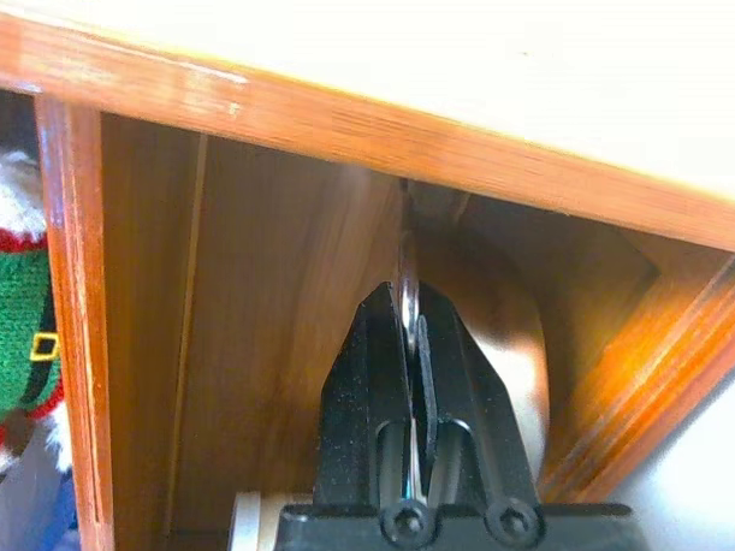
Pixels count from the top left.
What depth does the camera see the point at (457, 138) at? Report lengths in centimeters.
About 8.0 centimeters from the camera.

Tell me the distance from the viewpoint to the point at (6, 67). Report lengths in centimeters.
That's 6.8 centimeters.

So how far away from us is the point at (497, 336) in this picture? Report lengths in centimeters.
About 12.2 centimeters.

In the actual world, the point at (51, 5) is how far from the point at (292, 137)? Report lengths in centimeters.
That's roughly 3.8 centimeters.

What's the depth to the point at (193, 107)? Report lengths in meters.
It's about 0.072 meters away.

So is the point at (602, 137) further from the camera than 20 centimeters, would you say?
no

